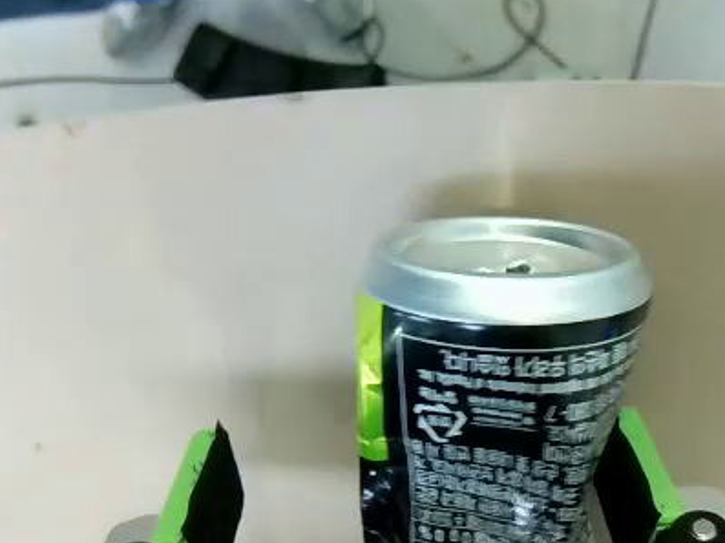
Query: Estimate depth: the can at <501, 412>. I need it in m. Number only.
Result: 0.095
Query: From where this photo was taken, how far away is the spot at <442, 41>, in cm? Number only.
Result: 73.8
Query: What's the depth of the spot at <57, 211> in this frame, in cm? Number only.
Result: 15.3
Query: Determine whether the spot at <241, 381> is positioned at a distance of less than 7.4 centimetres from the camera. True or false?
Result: false
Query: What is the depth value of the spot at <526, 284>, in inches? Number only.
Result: 3.6
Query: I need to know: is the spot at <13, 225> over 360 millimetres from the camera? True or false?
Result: false
